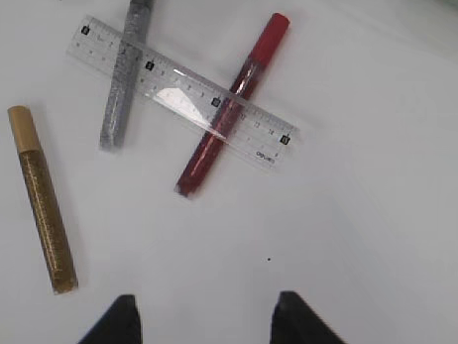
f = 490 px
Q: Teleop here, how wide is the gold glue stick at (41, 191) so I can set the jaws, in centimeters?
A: About 1.6 cm
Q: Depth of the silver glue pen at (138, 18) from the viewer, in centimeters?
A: About 32.0 cm
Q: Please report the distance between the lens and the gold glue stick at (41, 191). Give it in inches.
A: About 12.8 in
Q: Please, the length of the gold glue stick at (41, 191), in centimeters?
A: About 12.9 cm
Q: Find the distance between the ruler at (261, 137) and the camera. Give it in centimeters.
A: About 30.4 cm
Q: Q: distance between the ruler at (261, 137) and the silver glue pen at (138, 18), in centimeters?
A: About 11.4 cm
